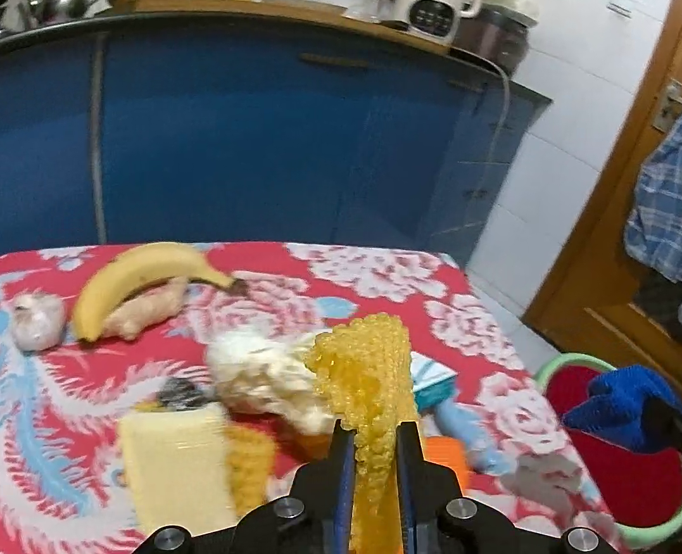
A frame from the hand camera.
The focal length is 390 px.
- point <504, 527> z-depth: 0.057 meters
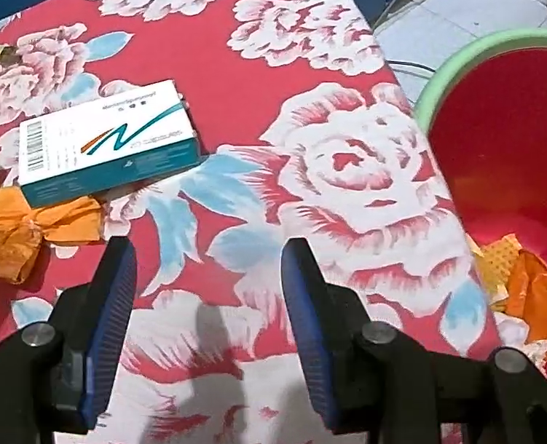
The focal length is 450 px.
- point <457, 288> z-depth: 0.172 meters
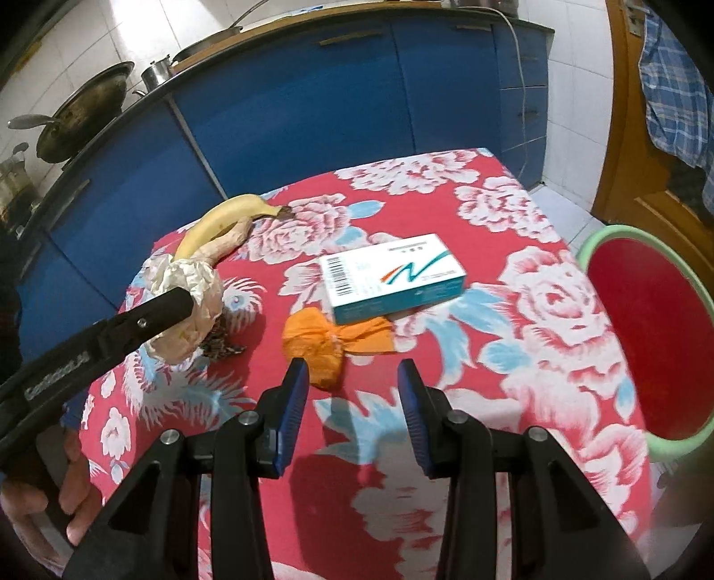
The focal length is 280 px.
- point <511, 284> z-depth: 0.175 meters
